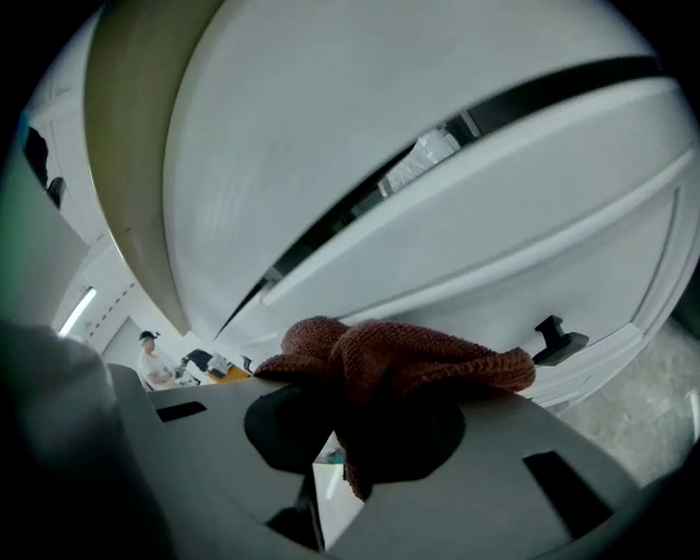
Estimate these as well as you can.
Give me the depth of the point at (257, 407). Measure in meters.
0.048 meters
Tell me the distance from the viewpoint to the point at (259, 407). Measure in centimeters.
4.8 centimeters
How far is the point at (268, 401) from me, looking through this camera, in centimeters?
5.3 centimeters
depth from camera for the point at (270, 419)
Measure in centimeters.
4.4 centimeters
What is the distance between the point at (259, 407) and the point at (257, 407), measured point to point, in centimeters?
0.1 centimeters
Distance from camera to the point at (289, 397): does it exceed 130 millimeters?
No
